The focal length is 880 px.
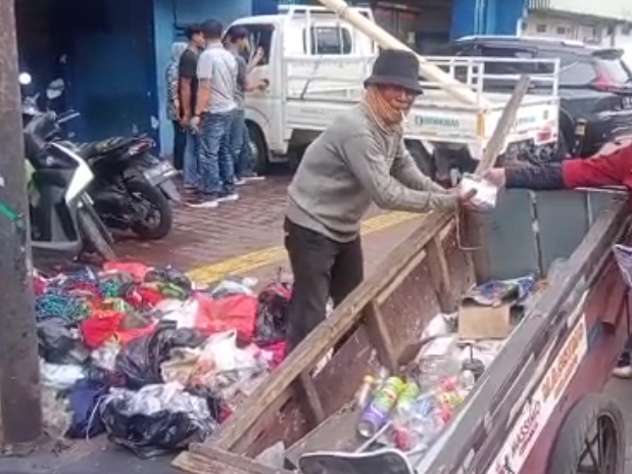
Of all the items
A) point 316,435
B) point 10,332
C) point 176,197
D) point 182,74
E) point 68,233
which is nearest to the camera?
point 316,435

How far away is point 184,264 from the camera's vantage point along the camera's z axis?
6915mm

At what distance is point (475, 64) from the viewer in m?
9.30

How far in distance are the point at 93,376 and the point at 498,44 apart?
28.4ft

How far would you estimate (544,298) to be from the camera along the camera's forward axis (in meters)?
2.88

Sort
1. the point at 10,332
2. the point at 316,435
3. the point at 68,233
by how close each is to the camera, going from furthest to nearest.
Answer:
the point at 68,233 > the point at 10,332 > the point at 316,435

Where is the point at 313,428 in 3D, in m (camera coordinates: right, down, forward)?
(-0.01, 0.64, 2.96)

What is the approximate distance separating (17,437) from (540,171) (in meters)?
2.45

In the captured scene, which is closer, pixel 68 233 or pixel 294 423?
pixel 294 423

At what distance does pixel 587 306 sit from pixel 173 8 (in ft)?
31.0

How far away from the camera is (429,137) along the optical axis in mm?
9270

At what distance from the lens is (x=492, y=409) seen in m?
2.38

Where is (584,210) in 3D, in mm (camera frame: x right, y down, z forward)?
(1236, -120, 4065)

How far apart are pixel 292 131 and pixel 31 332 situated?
7.32 m

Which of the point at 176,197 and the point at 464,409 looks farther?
the point at 176,197

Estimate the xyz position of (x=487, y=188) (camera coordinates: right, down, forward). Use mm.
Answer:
(705, -199, 3632)

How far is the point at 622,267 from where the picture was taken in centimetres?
323

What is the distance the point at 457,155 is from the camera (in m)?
9.41

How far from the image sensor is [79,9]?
39.1 feet

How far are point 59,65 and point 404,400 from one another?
34.2 feet

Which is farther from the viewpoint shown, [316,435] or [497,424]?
[316,435]

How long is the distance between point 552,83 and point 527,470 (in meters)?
8.04

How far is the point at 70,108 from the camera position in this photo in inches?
474
